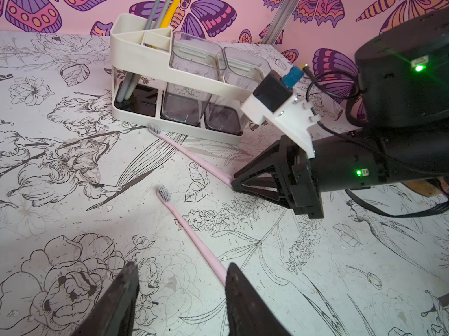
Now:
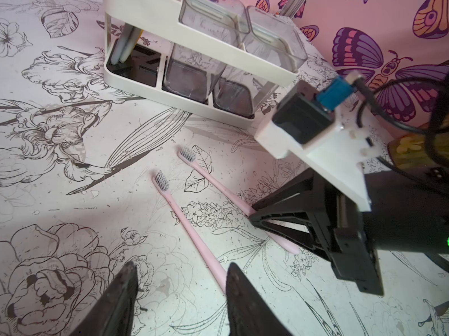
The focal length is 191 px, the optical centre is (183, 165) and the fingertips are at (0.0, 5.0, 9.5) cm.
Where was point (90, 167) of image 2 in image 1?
[104, 186]
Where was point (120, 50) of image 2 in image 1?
[124, 90]
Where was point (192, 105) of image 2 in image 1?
[187, 129]
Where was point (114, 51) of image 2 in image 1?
[119, 91]
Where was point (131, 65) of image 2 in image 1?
[134, 101]
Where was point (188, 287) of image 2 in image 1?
[193, 283]
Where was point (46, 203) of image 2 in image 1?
[70, 217]
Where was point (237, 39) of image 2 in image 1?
[218, 75]
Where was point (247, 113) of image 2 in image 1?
[236, 130]
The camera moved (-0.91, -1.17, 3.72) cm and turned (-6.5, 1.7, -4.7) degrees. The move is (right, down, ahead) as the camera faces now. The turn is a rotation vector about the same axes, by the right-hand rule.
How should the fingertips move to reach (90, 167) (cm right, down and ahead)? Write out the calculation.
In image 1: (104, 186)
Lens distortion: small
With the camera's turn undone = (104, 186) rotated by (6.5, -1.7, 4.7) degrees = (97, 158)
Disparity in y = 158 - 167 = -9 px, too small to triangulate
Depth ≈ 19.4 cm
Right of the camera = (x - centre x) * depth / focal length = (90 - 183) * 19.4 / 191 = -9.4 cm
Down from the camera = (y - centre y) * depth / focal length = (167 - 165) * 19.4 / 191 = 0.2 cm
Offset = (right, down, depth) - fingertips = (-9.4, 0.2, 19.4) - (0.0, 5.0, 9.5) = (-9.4, -4.8, 9.9) cm
Between the fingers? no
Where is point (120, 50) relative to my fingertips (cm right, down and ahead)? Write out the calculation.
In image 1: (124, 90)
Lens distortion: small
With the camera's turn undone = (124, 90) rotated by (6.5, -1.7, 4.7) degrees = (122, 58)
Disparity in y = 58 - 50 = 8 px, too small to triangulate
Depth ≈ 23.7 cm
Right of the camera ≈ -7.8 cm
Down from the camera ≈ -13.5 cm
Offset = (right, down, depth) - fingertips = (-7.8, -13.5, 23.7) - (0.0, 5.0, 9.5) = (-7.8, -18.5, 14.2) cm
Between the fingers? no
